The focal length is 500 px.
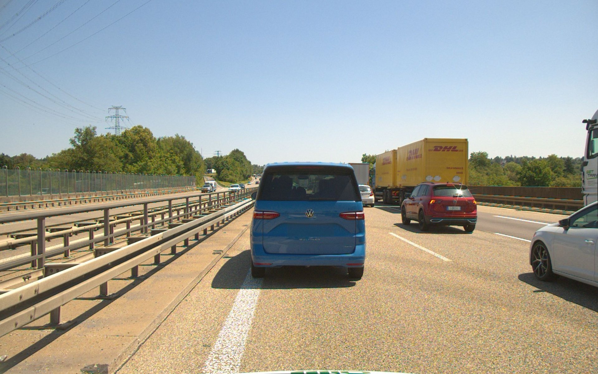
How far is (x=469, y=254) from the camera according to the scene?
11569mm

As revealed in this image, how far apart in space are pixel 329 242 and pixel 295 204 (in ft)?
2.52

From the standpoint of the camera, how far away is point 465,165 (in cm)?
2862

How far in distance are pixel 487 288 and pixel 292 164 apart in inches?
136

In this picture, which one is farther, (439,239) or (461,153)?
(461,153)

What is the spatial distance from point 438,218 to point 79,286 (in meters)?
13.4

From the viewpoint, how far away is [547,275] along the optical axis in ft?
27.2

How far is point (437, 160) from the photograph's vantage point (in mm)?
28604

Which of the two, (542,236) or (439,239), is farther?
(439,239)

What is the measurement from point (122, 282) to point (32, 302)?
3490mm

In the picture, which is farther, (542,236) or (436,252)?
(436,252)

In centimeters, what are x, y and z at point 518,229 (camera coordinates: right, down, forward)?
(755, 153, 1768)

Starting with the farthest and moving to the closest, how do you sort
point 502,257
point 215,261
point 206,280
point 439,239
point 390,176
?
1. point 390,176
2. point 439,239
3. point 502,257
4. point 215,261
5. point 206,280

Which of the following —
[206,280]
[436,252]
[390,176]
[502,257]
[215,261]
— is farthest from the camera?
[390,176]

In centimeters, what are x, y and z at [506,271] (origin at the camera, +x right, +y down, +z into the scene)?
(371, 152, 919)

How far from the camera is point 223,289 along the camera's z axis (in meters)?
7.47

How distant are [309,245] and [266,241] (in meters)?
0.66

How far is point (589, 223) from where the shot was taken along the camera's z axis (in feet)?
23.9

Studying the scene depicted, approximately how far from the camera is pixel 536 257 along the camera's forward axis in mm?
8688

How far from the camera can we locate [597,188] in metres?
12.6

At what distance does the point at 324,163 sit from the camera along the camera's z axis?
7904 mm

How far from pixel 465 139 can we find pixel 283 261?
23.2m

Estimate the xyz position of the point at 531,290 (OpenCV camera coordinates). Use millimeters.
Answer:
(3357, 1500, 7416)
